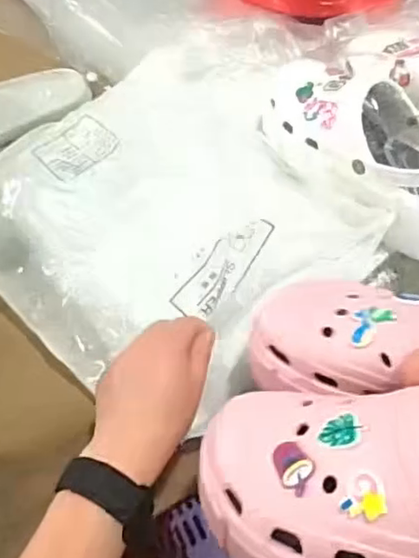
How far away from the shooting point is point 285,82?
0.597 metres

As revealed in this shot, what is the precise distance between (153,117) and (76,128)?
0.081m

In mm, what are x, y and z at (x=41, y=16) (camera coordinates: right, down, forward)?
(-227, -354, 778)

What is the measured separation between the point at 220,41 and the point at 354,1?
0.679ft

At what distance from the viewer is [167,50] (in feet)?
2.227

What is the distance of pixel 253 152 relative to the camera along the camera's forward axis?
24.11 inches

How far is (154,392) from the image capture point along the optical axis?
440 millimetres

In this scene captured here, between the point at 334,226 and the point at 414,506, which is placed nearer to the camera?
the point at 414,506

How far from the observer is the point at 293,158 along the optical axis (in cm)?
58.8

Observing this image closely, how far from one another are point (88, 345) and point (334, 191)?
0.899ft

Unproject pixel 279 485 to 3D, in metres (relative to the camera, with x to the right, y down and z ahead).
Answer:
(0.041, 0.118, 0.345)

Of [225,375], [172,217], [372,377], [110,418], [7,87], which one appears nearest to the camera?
[372,377]

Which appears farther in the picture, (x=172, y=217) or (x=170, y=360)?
(x=172, y=217)

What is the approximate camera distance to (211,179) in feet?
1.981

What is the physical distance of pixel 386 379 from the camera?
38.3 centimetres

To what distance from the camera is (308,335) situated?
16.48 inches

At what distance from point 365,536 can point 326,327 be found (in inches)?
5.44

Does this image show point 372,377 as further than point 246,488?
Yes

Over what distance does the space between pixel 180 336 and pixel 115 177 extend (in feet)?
0.704

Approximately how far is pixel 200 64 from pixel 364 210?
0.278m

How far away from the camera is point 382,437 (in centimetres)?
33.4

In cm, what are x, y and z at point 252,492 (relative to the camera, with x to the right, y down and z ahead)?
(2.6, 12.3, 35.1)

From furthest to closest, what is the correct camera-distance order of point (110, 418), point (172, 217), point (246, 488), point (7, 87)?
point (7, 87) → point (172, 217) → point (110, 418) → point (246, 488)
